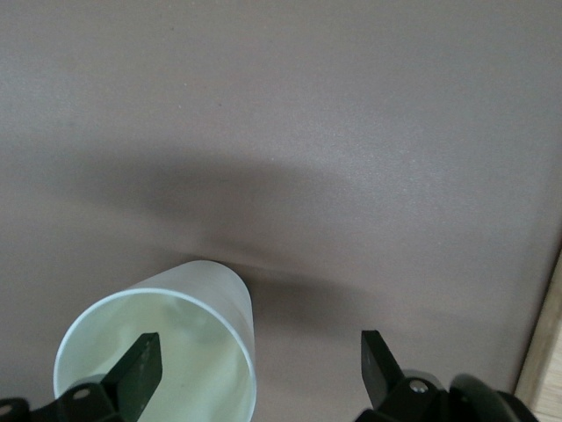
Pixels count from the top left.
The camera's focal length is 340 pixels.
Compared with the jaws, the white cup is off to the left.
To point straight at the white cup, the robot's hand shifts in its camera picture down.
